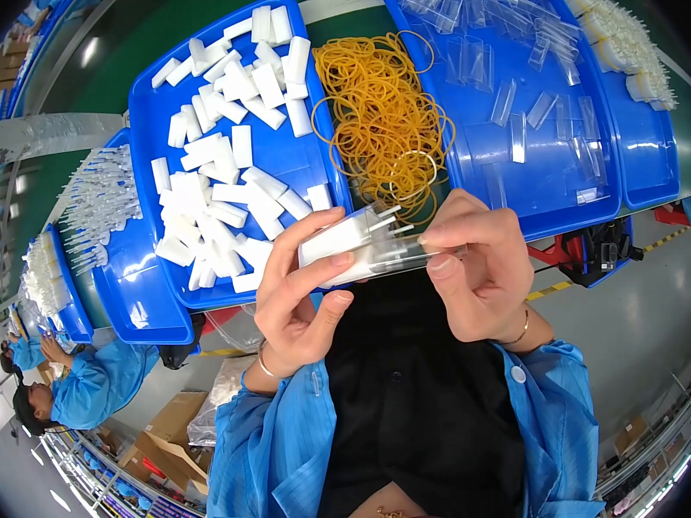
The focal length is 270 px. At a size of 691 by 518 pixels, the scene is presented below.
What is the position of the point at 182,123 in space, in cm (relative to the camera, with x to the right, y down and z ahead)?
(-17.5, -15.0, 22.1)

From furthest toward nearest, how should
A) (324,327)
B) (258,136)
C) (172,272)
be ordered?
(172,272)
(258,136)
(324,327)

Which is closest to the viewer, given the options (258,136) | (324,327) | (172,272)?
(324,327)

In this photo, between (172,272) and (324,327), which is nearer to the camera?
(324,327)

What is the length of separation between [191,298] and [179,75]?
286 millimetres

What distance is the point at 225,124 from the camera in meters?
0.237

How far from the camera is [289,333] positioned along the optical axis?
0.190 m

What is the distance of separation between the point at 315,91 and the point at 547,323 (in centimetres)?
38.8

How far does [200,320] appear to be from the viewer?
676 mm

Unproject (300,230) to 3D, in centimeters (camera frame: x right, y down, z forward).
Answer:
(-2.9, -1.9, 17.2)

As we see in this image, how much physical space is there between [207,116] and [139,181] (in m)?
0.126

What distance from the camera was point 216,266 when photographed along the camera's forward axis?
276mm

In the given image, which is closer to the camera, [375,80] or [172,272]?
[375,80]

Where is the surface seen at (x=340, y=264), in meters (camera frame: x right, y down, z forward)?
(-0.003, 0.003, 0.146)

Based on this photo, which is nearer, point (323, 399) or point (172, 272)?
point (323, 399)

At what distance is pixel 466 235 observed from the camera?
116mm

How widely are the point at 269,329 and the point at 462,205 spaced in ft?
0.487

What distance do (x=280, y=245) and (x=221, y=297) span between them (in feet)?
0.580

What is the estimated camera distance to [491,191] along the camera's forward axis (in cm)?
23.4

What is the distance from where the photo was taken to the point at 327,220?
0.169 metres

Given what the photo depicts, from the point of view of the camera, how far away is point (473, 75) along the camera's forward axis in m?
0.197

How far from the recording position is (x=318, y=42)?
0.630 feet

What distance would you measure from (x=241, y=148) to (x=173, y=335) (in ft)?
0.935
